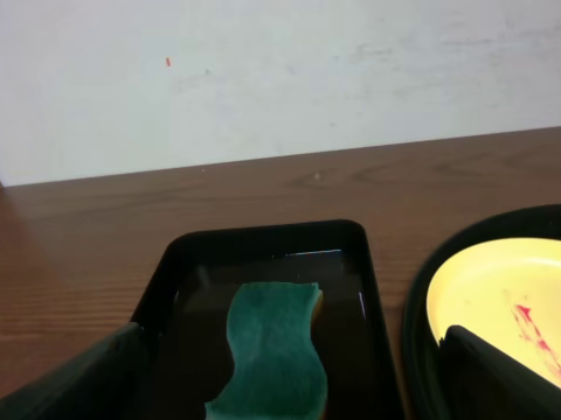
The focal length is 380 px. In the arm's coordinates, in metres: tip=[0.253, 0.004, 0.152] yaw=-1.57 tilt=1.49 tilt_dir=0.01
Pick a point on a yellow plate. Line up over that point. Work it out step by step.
Yellow plate: at (549, 321)
Going straight down, the gripper lands: below the picture
Gap right in the picture ~ 0.172 m
Gap up in the picture ~ 0.131 m
Picture right, in the arm's axes = (cos(yaw), sin(yaw)) = (cos(-1.57), sin(-1.57)) = (0.001, -1.000)
Picture up, in the arm's axes = (-sin(yaw), cos(yaw)) = (1.000, 0.001)
Move = gap right * picture right + gap up * picture up = 0.172 * (0.001, -1.000) + 0.131 * (1.000, 0.001) = (0.131, -0.172) m
Goal = tip + move = (0.253, 0.004) + (0.131, -0.172) = (0.384, -0.168) m
Length of the move = sqrt(0.131**2 + (-0.172)**2) = 0.216 m
Lined up before moving (within 0.02 m)? 0.216 >= 0.02, so no
